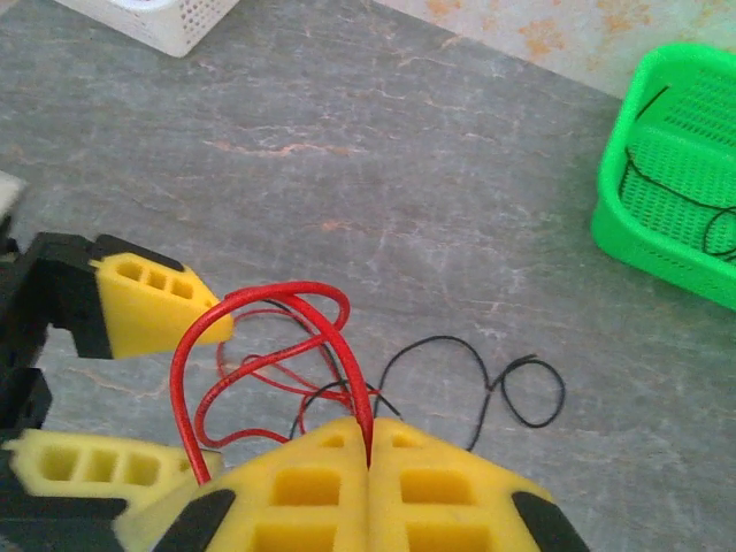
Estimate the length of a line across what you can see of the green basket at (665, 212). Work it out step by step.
Physical size ≈ 24.9 cm
Edges: (664, 46), (664, 278)
Size in the image = 278 - 46 = 232 px
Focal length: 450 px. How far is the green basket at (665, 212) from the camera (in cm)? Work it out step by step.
Depth = focal length * physical size / size in the image = 450 * 24.9 / 232 = 48.3 cm
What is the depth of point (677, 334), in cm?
45.7
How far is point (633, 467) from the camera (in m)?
0.407
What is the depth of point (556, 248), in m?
0.489
